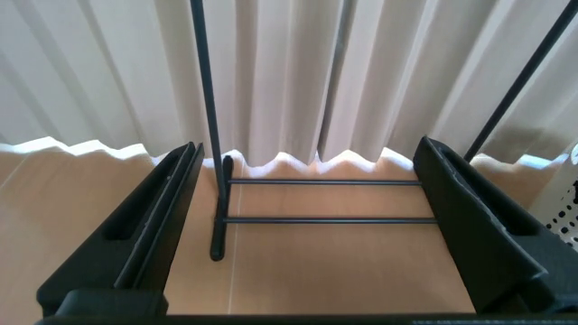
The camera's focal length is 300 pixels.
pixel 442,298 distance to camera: 828 mm
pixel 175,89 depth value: 946 mm
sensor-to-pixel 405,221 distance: 994 mm
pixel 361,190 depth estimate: 1098 mm
